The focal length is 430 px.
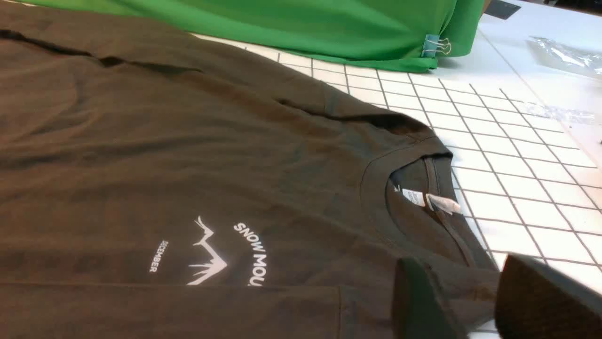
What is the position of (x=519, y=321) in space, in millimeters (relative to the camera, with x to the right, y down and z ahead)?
(49, 33, 99)

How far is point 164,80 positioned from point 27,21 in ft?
0.703

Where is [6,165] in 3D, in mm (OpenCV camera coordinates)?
(-235, -9, 332)

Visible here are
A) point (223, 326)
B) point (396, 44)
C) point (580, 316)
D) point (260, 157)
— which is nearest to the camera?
point (580, 316)

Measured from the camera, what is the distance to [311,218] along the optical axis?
344mm

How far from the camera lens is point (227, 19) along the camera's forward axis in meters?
0.622

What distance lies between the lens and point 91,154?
1.183 feet

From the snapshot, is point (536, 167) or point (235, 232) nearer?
point (235, 232)

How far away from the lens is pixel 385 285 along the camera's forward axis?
30.1 centimetres

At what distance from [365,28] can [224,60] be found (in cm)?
23.0

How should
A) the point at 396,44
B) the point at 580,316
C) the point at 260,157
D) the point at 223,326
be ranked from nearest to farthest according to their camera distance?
the point at 580,316 < the point at 223,326 < the point at 260,157 < the point at 396,44

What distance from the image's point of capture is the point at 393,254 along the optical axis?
0.323 m

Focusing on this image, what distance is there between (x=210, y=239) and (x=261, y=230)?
1.53 inches

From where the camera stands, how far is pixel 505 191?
0.423 metres

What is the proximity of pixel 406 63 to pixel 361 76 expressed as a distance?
95 mm

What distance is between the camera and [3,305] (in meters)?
0.243

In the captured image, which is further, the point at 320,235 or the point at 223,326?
the point at 320,235

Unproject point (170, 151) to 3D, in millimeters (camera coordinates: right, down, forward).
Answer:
(-125, -23, 383)

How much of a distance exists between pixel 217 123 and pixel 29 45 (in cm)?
25.0

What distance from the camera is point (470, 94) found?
0.604 m

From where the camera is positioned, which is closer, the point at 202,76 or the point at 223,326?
the point at 223,326

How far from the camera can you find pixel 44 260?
271 mm

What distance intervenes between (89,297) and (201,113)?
0.751 ft
